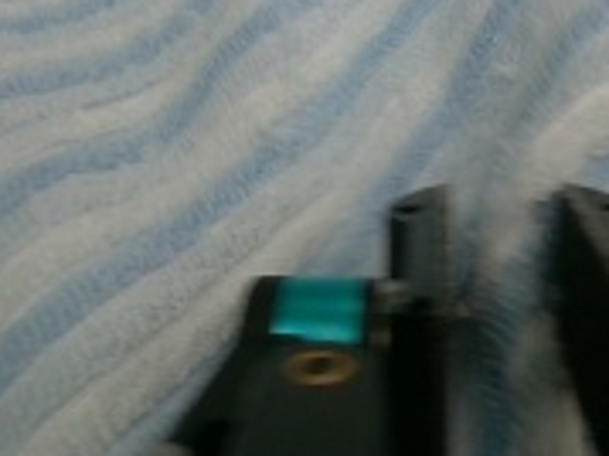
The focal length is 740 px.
Q1. When you look at this picture and think about how far things are from the camera, which would you say is nearer, point 501,216 or point 195,195?
A1. Point 501,216, by the look of it.

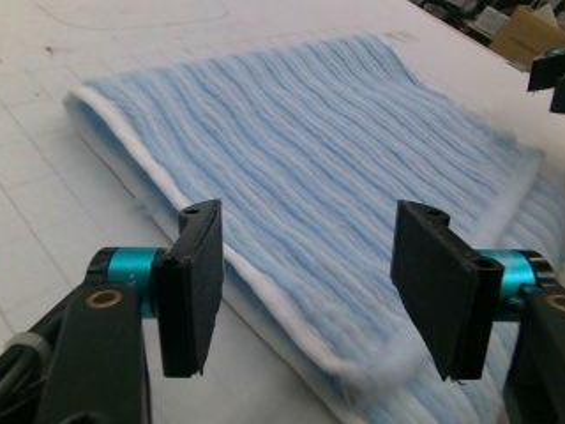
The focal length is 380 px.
Q2. When you look at this picture and think about how far things are from the camera, which would you say is nearer, point 76,131 or point 403,357?
A2. Point 403,357, by the look of it.

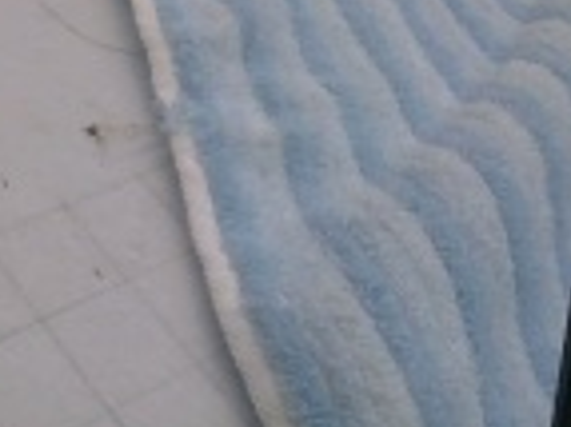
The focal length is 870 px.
Q3. When you look at this picture and think about how far things are from the camera, which would you say is nearer, point 61,313 or point 457,1?
A3. Point 61,313, by the look of it.

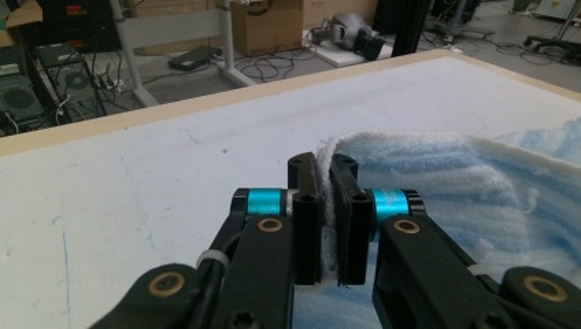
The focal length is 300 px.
Q4. When you look at this picture and think about how far things are from the camera, which would you say is nearer, point 140,39 or point 14,50?
A4. Point 14,50, by the look of it.

